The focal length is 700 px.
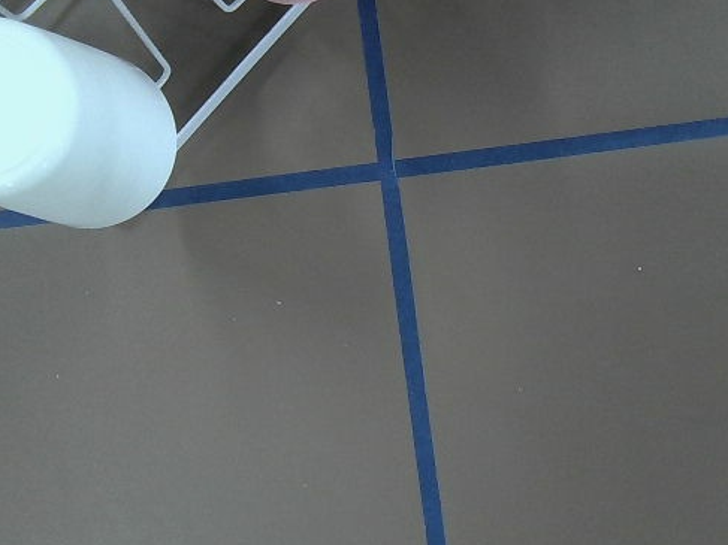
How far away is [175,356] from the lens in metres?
0.374

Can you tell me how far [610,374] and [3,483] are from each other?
0.331m

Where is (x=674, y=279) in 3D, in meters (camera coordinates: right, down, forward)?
(0.163, 0.004, 0.367)

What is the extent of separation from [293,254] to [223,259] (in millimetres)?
38

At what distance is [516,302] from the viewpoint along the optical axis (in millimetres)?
369

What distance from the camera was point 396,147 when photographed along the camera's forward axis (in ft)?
1.206

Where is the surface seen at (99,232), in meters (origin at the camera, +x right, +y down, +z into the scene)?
(-0.142, -0.022, 0.373)

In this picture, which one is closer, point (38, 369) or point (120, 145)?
point (120, 145)

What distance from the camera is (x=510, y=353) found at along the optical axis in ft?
1.216

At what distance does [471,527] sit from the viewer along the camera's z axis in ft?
1.229

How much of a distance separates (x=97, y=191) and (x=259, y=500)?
0.200 metres

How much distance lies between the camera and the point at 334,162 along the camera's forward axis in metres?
0.369

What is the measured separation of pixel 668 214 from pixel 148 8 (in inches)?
11.71

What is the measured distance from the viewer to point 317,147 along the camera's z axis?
369 millimetres

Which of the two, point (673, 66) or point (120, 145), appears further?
point (673, 66)

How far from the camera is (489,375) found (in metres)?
0.371

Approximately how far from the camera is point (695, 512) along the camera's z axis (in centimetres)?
37.2

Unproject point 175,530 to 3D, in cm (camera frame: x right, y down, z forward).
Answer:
(-10.1, 13.9, 37.8)

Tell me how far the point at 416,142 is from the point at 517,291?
0.314ft

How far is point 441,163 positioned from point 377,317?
0.089 metres
